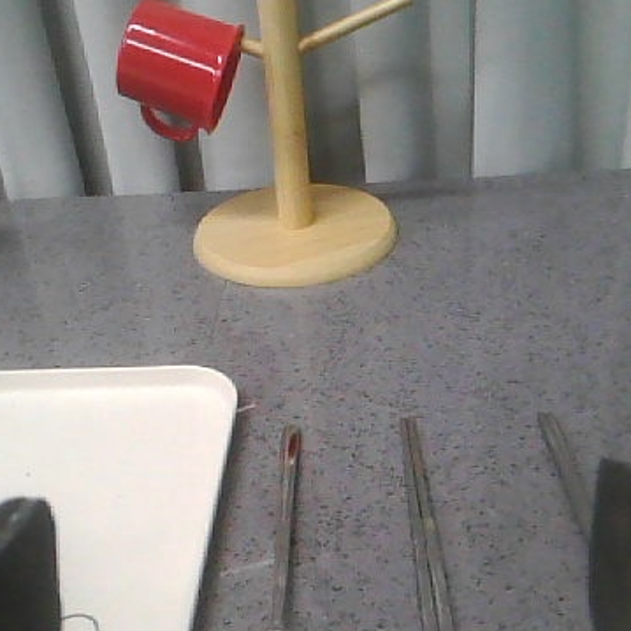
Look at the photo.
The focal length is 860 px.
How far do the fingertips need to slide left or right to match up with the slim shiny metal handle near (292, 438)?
left by 1.6 centimeters
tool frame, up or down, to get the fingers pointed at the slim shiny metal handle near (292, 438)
down
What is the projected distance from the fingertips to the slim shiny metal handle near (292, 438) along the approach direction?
29.7 centimeters
